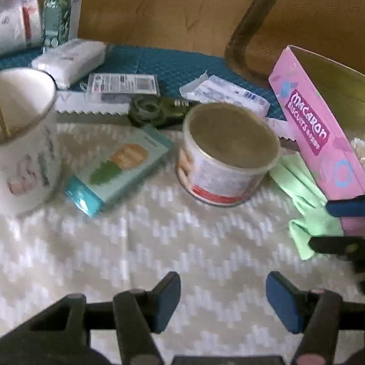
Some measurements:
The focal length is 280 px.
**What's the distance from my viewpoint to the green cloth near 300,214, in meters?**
0.266

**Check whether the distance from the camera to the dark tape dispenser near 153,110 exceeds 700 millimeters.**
No.

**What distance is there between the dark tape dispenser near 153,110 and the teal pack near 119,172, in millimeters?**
92

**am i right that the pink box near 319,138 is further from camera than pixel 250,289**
Yes.

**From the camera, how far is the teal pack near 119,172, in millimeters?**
240

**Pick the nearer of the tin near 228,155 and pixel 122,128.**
tin near 228,155

